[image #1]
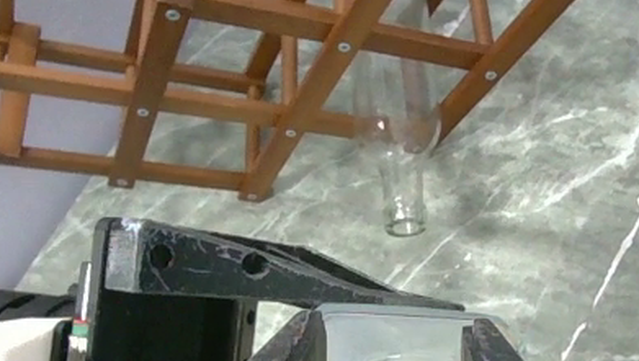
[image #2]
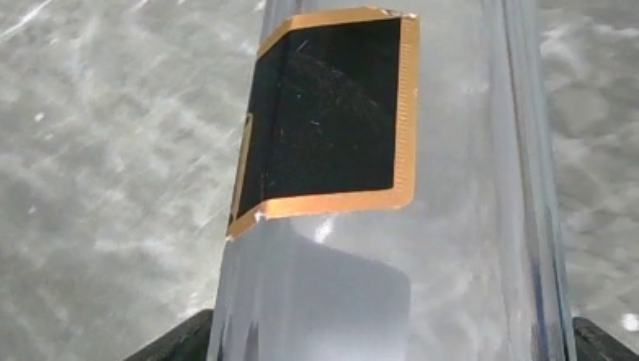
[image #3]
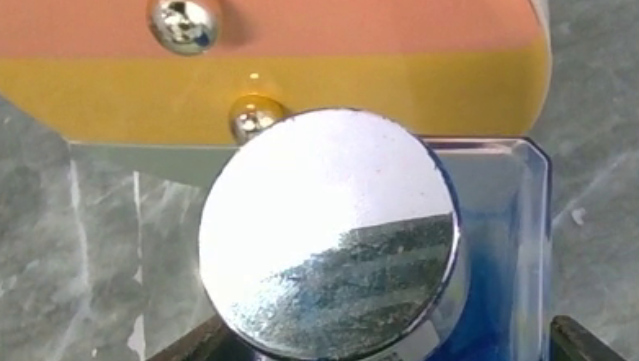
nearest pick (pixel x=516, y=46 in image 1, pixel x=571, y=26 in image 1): pixel x=516, y=46 in image 1
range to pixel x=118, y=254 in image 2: 34.4cm
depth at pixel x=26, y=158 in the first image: 59.2cm
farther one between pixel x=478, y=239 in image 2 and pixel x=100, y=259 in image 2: pixel x=100, y=259 in image 2
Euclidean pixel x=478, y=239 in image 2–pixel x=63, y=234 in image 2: 27.4cm
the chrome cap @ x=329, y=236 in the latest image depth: 10.3cm
